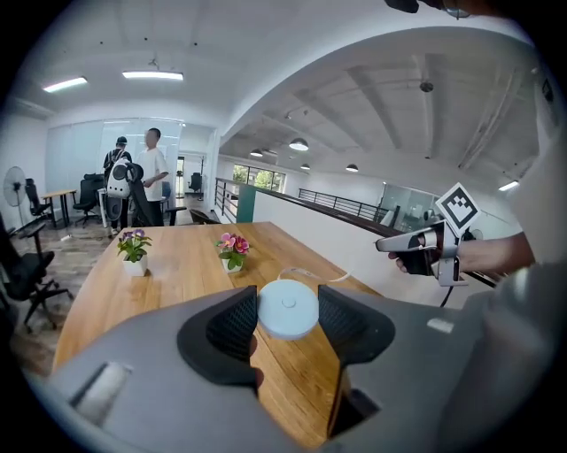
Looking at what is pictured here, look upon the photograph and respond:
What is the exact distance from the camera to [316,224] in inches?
28.04

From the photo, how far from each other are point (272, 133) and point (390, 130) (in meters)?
4.49

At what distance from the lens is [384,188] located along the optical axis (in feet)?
15.82

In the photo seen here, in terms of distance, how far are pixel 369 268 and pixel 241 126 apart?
3.04 metres

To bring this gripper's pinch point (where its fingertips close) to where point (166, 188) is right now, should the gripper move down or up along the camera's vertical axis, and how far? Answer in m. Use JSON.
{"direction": "up", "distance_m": 0.848}

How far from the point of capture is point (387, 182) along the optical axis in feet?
15.02

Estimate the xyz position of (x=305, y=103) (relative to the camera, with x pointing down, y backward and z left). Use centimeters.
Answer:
(-322.6, -291.3, -52.0)

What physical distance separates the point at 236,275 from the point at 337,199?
6.68m

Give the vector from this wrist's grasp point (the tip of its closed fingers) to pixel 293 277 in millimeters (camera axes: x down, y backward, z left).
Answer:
(162, -382, -21)

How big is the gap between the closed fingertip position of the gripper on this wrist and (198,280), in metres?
0.42

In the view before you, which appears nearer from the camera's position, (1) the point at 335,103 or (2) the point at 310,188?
(1) the point at 335,103

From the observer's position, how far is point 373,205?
5.15 metres

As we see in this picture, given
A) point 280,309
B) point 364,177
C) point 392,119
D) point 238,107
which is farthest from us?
point 364,177

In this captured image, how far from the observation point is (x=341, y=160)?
5952 mm

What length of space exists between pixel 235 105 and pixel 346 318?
3.84 meters

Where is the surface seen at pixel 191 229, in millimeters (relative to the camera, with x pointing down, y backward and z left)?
(45, -677, 545)

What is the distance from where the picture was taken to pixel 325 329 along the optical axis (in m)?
0.08

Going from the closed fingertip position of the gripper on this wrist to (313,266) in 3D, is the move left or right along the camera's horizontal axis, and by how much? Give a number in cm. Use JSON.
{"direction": "right", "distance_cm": 11.5}

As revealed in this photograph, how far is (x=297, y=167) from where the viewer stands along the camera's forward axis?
6.68 m

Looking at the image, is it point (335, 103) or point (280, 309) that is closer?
point (280, 309)

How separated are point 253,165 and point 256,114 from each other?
4351 millimetres

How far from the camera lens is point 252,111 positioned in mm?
1637

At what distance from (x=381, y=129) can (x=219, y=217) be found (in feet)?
18.18

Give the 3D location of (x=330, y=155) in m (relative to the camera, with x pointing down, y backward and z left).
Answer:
(-3.472, -6.320, -2.325)

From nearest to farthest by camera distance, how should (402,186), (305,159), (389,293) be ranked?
(389,293), (402,186), (305,159)

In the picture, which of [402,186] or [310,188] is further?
[310,188]

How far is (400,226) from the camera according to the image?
438.7 cm
